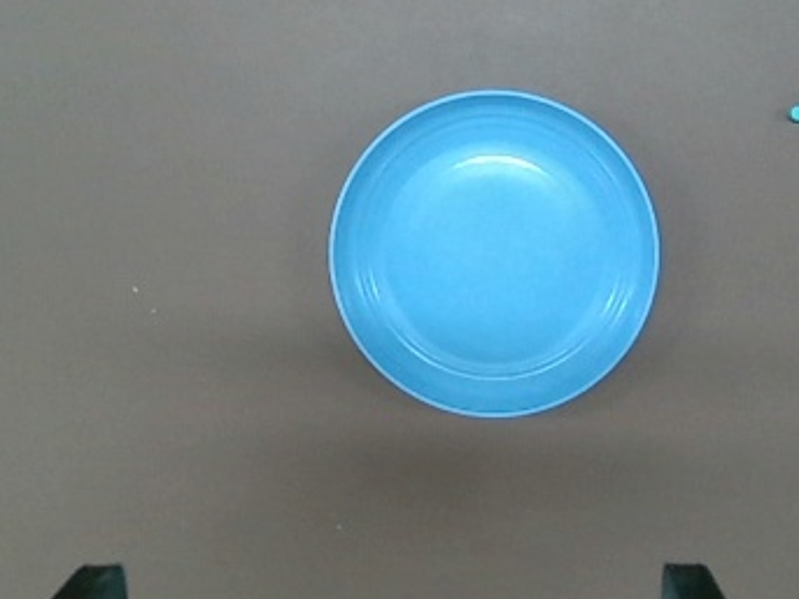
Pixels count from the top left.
Measured side to side, is the blue plate near (497,234) larger than 4 inches? True or false? -> true
